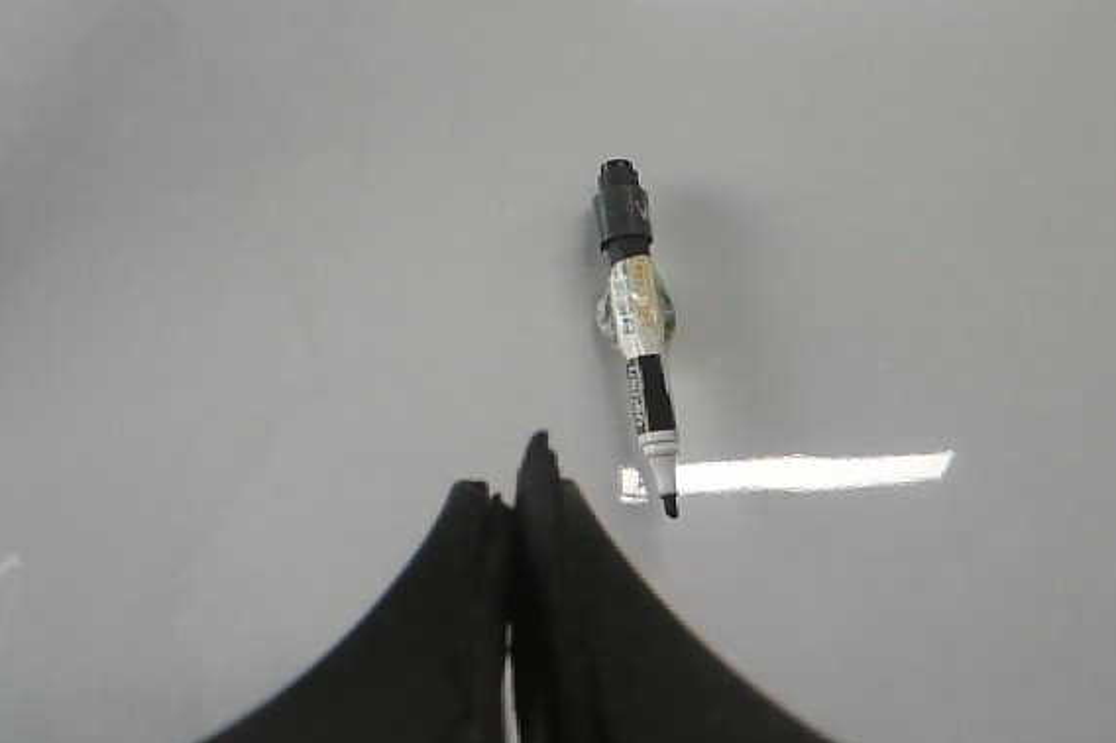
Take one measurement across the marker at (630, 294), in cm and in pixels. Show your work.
Physical span ≈ 12.6 cm
Edges: (601, 166), (677, 496)
Span in pixels = √((677 − 601)² + (496 − 166)²) = 339 px
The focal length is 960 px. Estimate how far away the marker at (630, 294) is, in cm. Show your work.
Distance = focal length × physical span ÷ span in pixels = 960 × 12.6 ÷ 339 = 35.7 cm
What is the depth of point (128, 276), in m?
0.39
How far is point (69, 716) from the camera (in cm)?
34.8
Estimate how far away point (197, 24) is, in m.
0.42
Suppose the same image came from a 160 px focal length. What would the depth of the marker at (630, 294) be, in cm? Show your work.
Distance = focal length × physical span ÷ span in pixels = 160 × 12.6 ÷ 339 = 5.9 cm
